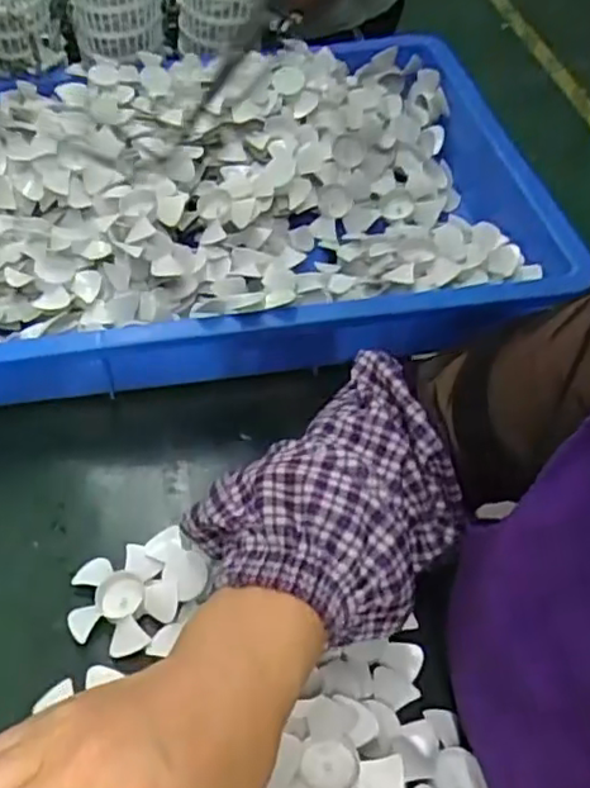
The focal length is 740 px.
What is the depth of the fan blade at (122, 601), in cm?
46.6
